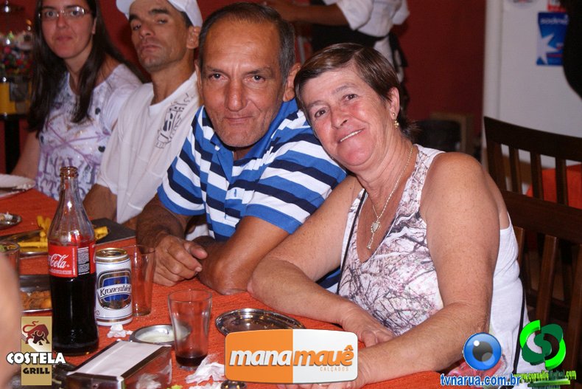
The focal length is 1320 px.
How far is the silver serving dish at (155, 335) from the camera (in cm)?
213.0
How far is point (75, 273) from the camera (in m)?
2.066
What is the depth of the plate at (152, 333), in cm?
213.0
